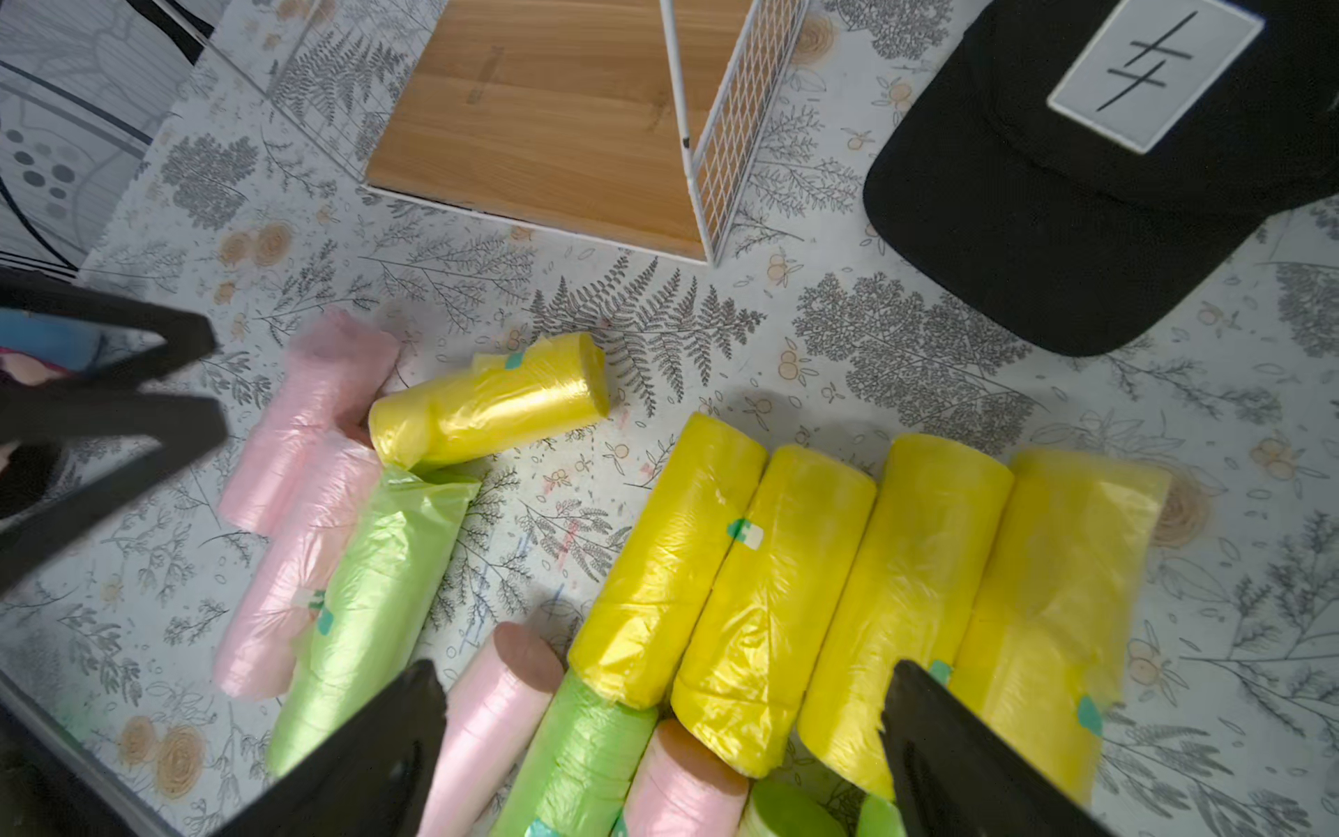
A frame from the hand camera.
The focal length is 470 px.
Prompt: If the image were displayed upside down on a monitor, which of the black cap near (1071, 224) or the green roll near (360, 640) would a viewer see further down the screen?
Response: the black cap

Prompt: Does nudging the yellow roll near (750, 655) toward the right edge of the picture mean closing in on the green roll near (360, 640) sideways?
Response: no

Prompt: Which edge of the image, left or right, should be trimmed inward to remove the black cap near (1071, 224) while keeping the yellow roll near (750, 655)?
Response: right

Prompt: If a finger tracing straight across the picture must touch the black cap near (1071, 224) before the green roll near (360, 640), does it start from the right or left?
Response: right

